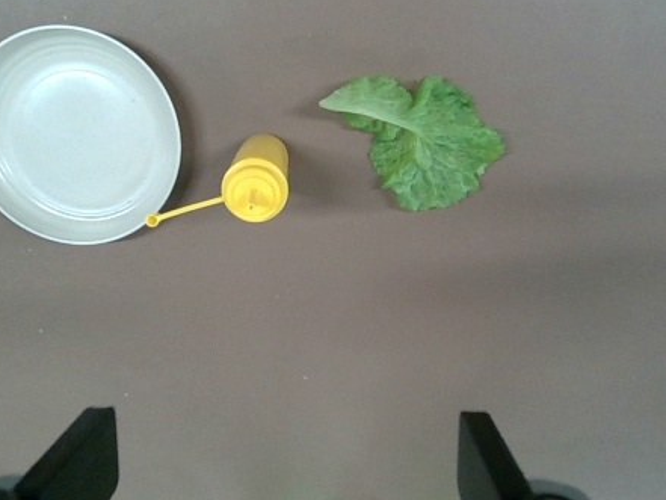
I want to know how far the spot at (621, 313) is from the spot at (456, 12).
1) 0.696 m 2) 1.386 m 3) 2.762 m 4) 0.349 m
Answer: 4)
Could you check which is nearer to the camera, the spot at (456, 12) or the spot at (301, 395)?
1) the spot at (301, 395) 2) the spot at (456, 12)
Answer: 2)
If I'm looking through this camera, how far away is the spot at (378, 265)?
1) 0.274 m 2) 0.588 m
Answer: 2)
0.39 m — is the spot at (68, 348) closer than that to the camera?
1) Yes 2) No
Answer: 2)
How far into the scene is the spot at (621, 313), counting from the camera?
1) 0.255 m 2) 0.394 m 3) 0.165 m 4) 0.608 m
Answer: 4)
